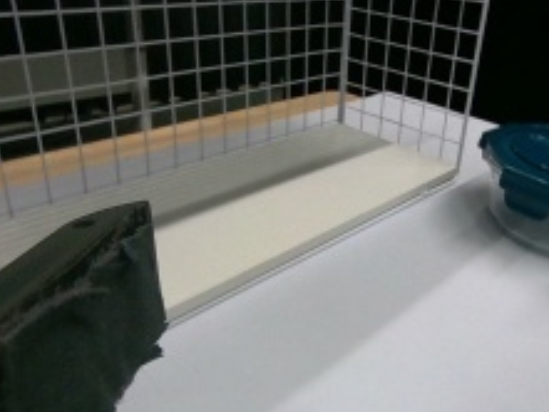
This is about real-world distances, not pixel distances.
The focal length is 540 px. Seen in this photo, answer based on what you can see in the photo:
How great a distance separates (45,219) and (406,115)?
0.445m

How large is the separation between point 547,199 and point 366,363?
17.7cm

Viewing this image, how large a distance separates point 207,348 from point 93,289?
243 millimetres

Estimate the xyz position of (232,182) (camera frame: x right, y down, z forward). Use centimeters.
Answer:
(-3.2, -1.9, 45.6)

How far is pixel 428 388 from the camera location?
273mm

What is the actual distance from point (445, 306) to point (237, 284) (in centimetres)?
13.4

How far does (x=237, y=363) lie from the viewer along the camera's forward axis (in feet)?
0.964

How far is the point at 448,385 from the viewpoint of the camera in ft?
0.899

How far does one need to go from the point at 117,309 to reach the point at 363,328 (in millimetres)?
257

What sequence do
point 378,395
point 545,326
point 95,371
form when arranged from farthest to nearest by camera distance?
point 545,326, point 378,395, point 95,371

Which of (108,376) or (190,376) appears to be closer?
(108,376)

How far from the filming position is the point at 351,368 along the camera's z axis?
28.8 cm

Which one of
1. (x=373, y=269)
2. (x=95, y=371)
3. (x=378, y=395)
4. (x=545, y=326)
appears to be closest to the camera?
(x=95, y=371)

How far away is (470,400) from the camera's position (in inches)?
10.41

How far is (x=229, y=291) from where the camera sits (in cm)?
34.5

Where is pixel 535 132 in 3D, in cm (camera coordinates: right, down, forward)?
(22.0, -6.2, 42.6)

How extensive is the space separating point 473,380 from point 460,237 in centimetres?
15.5

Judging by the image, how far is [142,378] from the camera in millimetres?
287

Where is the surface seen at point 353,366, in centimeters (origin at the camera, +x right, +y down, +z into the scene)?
(4.4, 8.7, 29.0)

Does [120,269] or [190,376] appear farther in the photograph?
[190,376]

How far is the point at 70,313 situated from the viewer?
6.7 cm

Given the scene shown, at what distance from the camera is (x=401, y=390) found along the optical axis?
27.3 centimetres
